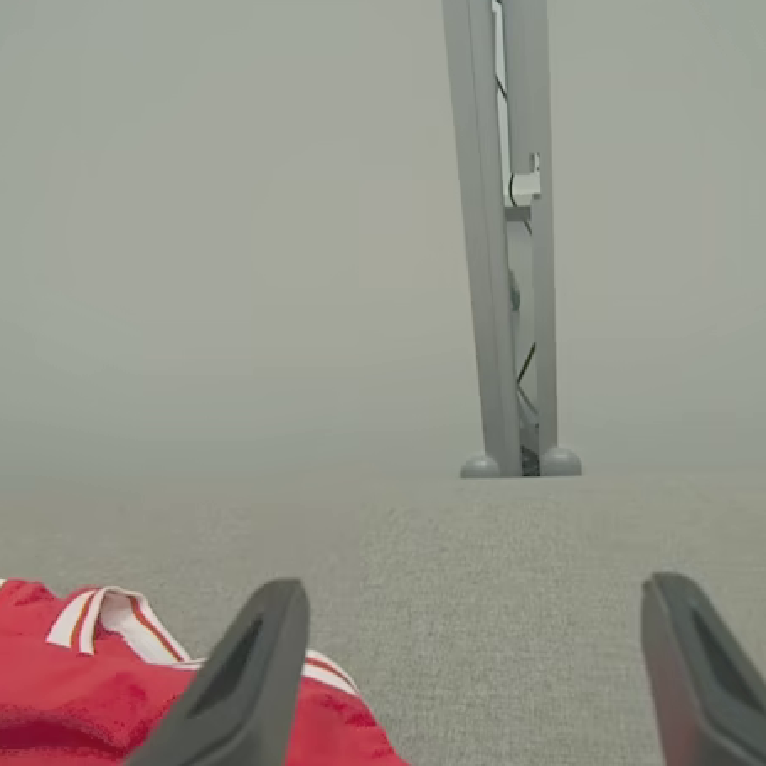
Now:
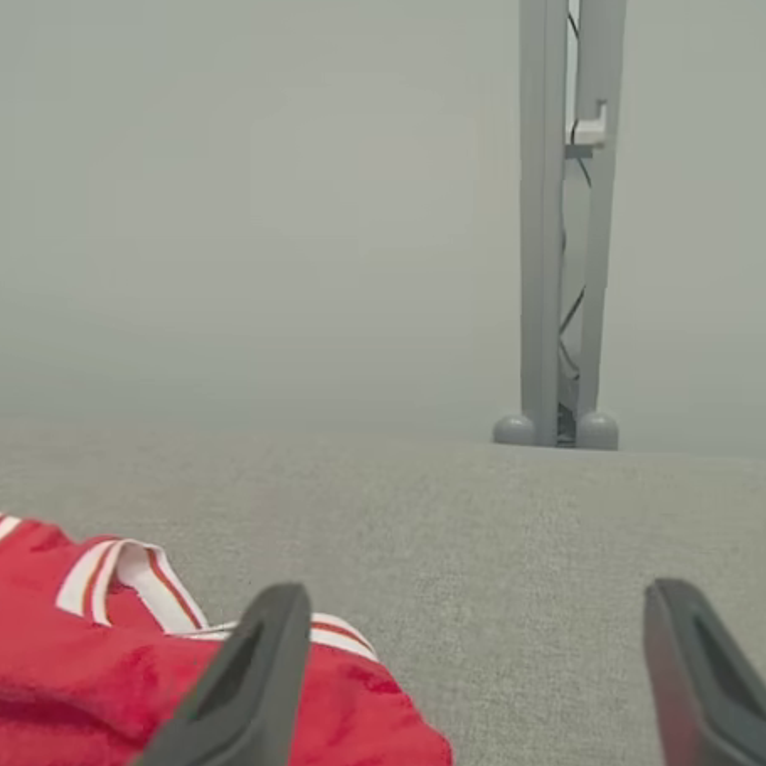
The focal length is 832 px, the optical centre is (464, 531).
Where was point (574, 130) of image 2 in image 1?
[512, 191]
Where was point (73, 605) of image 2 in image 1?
[60, 641]
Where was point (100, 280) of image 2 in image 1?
[69, 360]
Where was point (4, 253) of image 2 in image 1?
out of view
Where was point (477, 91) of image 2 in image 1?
[417, 156]
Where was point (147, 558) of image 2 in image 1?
[129, 604]
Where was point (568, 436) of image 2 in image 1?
[532, 474]
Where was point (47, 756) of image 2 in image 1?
out of view
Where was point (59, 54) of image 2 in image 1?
[20, 150]
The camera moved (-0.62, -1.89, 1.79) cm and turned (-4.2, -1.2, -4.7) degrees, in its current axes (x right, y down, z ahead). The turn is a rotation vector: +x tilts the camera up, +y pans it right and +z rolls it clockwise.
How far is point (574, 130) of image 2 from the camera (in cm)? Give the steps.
Same point in image 1: (512, 191)
Lens distortion: small
Corrected for the turn = (512, 191) rotated by (4.2, 1.2, 4.7) degrees = (563, 123)
Parallax in x = 563 - 574 = -11 px
Pixels from centre = 563 - 464 = 99 px
Depth = (focal length × move right - pixels from centre × move ahead) / parallax = (832 × (-0.62) - 99 × 1.79) / (-11) = (-515.84 - 177.21) / (-11) = -693.05 / (-11) = 63.0 cm
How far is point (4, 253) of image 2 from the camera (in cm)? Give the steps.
Same point in image 1: out of view, so can't triangulate
Depth ≈ 74.2 cm
